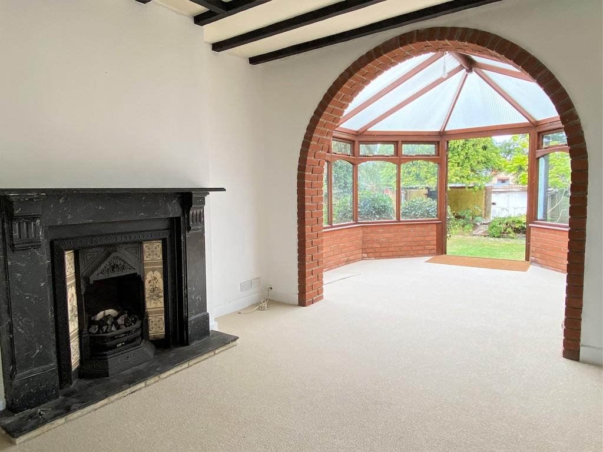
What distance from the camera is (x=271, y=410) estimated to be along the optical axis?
7.49 ft

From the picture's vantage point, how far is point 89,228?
8.31 ft

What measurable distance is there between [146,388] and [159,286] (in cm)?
77

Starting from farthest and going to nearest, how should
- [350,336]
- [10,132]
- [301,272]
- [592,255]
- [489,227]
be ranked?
[489,227] → [301,272] → [350,336] → [592,255] → [10,132]

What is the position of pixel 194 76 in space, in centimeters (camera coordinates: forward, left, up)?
(325, 90, 125)

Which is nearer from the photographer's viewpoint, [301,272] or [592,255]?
[592,255]

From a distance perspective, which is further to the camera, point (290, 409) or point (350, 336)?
point (350, 336)

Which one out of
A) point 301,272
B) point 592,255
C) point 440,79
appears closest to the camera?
point 592,255

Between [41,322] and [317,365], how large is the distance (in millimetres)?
1794

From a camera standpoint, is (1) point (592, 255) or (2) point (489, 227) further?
(2) point (489, 227)

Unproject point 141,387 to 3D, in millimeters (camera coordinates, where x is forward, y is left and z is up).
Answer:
(2531, 1044, -1052)

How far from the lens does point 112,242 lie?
8.80ft

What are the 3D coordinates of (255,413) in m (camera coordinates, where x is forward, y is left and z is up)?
(2.26, 0.26, -1.09)

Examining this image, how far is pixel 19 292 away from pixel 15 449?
798 millimetres

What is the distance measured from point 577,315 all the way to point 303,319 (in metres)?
2.26

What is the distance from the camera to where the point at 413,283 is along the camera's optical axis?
5281 millimetres

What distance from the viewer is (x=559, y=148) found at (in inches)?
247

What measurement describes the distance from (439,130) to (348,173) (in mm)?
1997

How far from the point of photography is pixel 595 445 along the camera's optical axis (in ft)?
6.39

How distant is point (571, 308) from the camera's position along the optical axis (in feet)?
9.39

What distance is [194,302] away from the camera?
3.16 meters

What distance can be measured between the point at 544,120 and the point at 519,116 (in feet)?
1.25

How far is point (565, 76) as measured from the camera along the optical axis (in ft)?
9.16
